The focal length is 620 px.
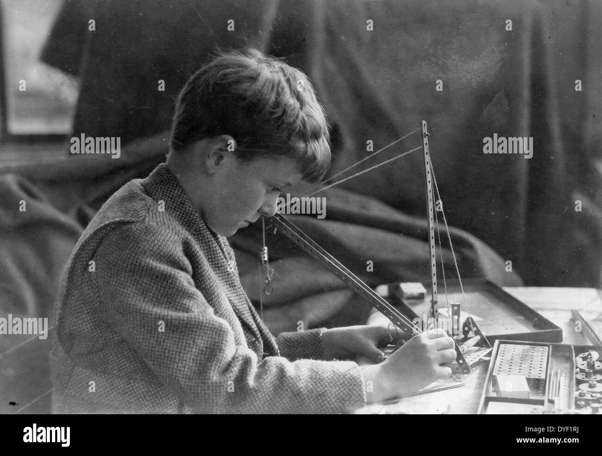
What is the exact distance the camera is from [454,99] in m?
1.03

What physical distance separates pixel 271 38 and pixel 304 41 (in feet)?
0.17

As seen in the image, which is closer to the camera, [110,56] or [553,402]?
[553,402]

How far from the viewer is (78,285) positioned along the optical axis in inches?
32.6

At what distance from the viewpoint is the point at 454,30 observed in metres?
1.01

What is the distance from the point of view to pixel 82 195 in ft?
3.49

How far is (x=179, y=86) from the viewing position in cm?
102

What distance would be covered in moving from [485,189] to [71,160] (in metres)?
0.71

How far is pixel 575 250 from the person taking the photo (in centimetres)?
107

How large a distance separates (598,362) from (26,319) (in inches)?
36.8

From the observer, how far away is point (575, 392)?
34.4 inches

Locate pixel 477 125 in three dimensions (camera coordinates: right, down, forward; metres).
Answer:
(0.30, -0.17, 1.04)

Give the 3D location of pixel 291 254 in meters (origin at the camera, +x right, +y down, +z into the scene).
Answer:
(-0.02, 0.05, 1.15)

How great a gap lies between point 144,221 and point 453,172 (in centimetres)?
54

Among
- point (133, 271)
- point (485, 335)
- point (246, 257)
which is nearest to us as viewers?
point (133, 271)

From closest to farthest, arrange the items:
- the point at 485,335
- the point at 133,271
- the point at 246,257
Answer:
1. the point at 133,271
2. the point at 485,335
3. the point at 246,257

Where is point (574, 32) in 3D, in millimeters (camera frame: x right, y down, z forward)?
(445, -318, 1014)

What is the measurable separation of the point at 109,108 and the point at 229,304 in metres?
0.40

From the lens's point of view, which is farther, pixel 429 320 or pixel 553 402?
pixel 429 320

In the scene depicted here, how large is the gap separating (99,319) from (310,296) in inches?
17.4

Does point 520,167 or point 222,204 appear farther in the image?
point 520,167

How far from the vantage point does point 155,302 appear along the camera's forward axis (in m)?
0.78

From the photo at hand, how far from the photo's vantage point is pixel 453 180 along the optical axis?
107cm
